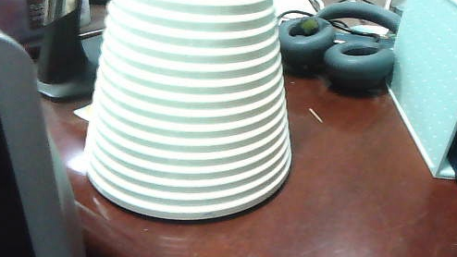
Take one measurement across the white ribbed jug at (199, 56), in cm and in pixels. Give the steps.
Real size ≈ 12.5 cm
Edge pixels: (101, 56), (279, 56)
Size in pixels = 279 − 101 = 178 px
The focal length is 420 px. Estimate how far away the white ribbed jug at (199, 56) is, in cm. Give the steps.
Distance from the camera = focal length × real size ÷ size in pixels = 420 × 12.5 ÷ 178 = 29.5 cm
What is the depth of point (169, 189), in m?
0.290
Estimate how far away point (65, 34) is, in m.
0.416
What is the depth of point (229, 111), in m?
0.288
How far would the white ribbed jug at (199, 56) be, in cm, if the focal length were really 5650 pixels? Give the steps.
Distance from the camera = focal length × real size ÷ size in pixels = 5650 × 12.5 ÷ 178 = 396.8 cm
